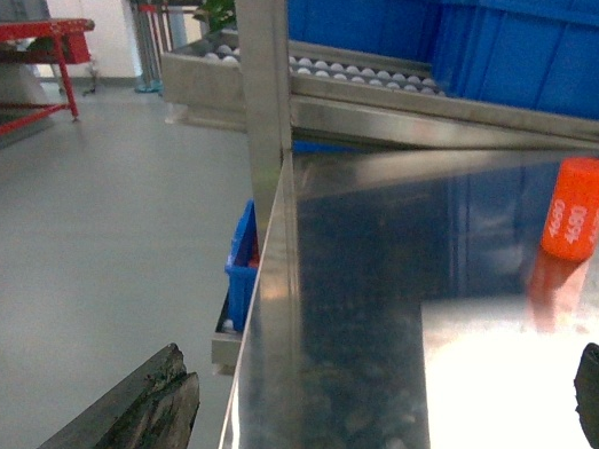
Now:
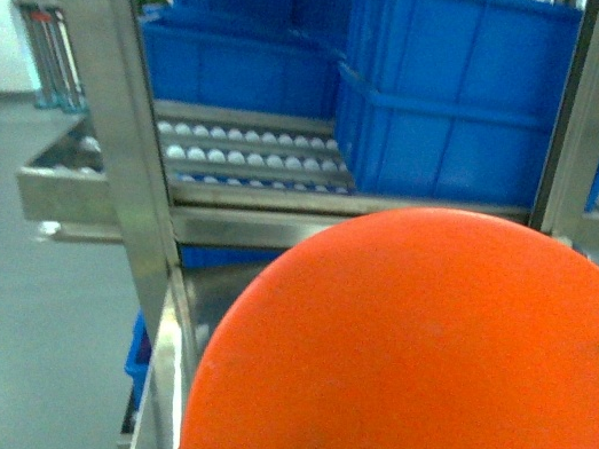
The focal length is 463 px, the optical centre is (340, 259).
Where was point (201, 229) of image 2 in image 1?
[314, 115]
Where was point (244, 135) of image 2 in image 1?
[345, 68]
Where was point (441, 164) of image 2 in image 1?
[546, 75]
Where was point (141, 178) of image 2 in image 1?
[270, 55]
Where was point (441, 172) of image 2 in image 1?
[546, 83]
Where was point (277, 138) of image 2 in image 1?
[376, 73]
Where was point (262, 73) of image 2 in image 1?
[364, 13]
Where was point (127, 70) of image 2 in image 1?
out of view
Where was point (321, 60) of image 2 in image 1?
[421, 1]
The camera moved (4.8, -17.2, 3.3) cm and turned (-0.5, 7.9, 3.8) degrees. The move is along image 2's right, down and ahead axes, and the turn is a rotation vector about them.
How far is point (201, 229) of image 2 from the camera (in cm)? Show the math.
Same point in image 1: (314, 115)
Lens distortion: small
Without the rotation = (314, 115) rotated by (0.5, -7.9, -3.8) degrees = (239, 112)
Disparity in y = 112 - 229 = -117 px
Pixels from centre = 112 - 259 = -147 px
Depth = (focal length × move down - pixels from centre × move ahead) / disparity = (463 × (-17.2) - (-147) × 3.3) / (-117) = (-7963.6 - (-485.1)) / (-117) = -7478.5 / (-117) = 63.9 cm
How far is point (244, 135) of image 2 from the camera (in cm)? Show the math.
Same point in image 1: (345, 68)
Lens distortion: small
Without the rotation = (345, 68) rotated by (0.5, -7.9, -3.8) degrees = (268, 64)
Disparity in y = 64 - 135 = -71 px
Pixels from centre = 64 - 259 = -195 px
Depth = (focal length × move down - pixels from centre × move ahead) / disparity = (463 × (-17.2) - (-195) × 3.3) / (-71) = (-7963.6 - (-643.5)) / (-71) = -7320.1 / (-71) = 103.1 cm
